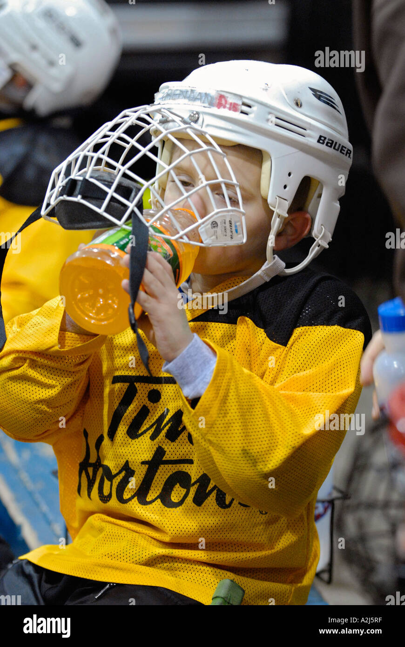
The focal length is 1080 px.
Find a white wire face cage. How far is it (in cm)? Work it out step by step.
Location: (128, 184)
Edges: (60, 164), (239, 192)
Size in the image = sqrt((239 - 60)**2 + (192 - 164)**2) = 181 px
Actual size ~ 19.8 cm
Distance = focal length * actual size / size in the image = 1080 * 19.8 / 181 = 118.1 cm
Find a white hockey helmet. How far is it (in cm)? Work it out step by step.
Location: (278, 134)
Edges: (218, 64), (336, 217)
Size in the image = sqrt((336 - 218)**2 + (217 - 64)**2) = 193 px
Actual size ~ 22.2 cm
Distance = focal length * actual size / size in the image = 1080 * 22.2 / 193 = 124.2 cm
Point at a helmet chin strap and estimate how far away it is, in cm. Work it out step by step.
Location: (273, 260)
Edges: (231, 300), (321, 225)
Size in the image = sqrt((321 - 231)**2 + (300 - 225)**2) = 117 px
Actual size ~ 13.8 cm
Distance = focal length * actual size / size in the image = 1080 * 13.8 / 117 = 127.4 cm
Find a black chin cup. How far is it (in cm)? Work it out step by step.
Location: (96, 198)
Edges: (48, 215), (141, 187)
Size in the image = sqrt((141 - 48)**2 + (215 - 187)**2) = 97 px
Actual size ~ 10.1 cm
Distance = focal length * actual size / size in the image = 1080 * 10.1 / 97 = 112.5 cm
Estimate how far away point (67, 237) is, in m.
1.488
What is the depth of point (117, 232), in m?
1.105
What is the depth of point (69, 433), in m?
1.317
